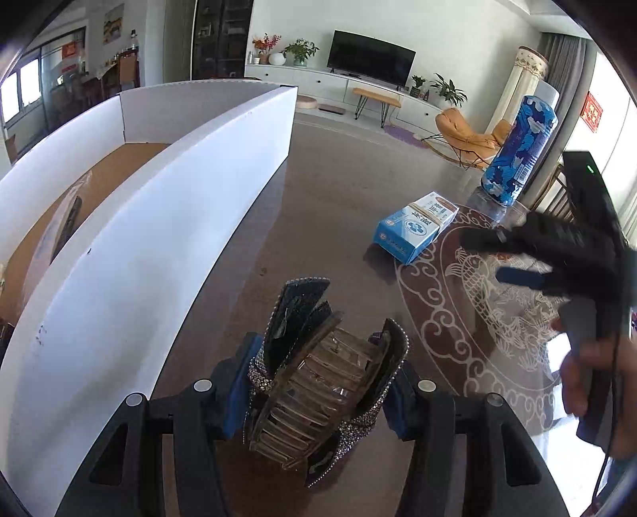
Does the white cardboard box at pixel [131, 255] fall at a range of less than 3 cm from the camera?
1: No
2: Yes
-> 1
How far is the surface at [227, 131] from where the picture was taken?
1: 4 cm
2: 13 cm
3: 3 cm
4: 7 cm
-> 2
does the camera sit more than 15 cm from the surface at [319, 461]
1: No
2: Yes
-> 1
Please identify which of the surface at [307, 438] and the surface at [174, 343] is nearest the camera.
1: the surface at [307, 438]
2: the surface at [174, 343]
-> 1
